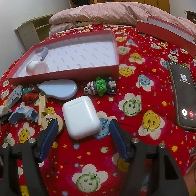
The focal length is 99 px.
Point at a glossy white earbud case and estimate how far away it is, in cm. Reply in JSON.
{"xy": [81, 121], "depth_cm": 11.4}
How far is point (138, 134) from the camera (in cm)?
10.1
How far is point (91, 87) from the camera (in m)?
0.146
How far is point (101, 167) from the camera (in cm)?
9.1
